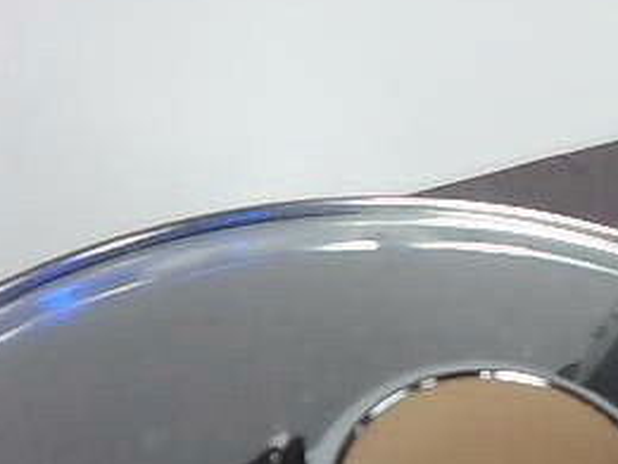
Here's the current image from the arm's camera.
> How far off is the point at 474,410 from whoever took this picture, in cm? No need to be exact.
roughly 12 cm
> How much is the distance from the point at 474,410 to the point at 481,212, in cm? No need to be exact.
roughly 10 cm
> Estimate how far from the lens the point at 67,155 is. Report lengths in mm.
roughly 833 mm
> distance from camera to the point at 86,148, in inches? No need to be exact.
roughly 33 in
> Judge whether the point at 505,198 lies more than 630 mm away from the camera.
yes
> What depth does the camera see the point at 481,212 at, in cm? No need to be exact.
roughly 22 cm
